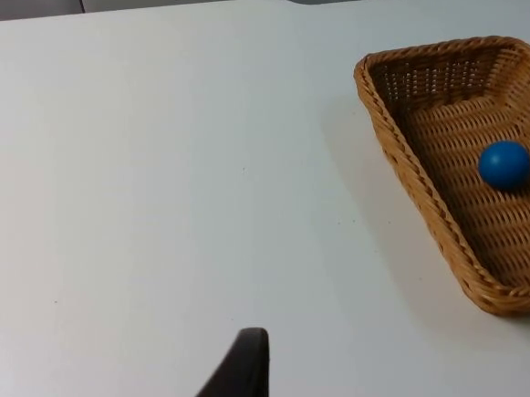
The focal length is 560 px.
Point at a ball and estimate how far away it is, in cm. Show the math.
Pixel: (504, 164)
Endpoints: (487, 182), (523, 146)
Span in pixels = sqrt((523 - 487)^2 + (182 - 146)^2) = 51 px
Actual span: about 4.4 cm
Depth = focal length * actual span / span in pixels = 560 * 4.4 / 51 = 48.3 cm
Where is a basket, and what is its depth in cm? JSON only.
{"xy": [474, 160], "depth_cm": 55.0}
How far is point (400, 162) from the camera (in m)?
0.490
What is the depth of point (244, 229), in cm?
49.7
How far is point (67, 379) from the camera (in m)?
0.403
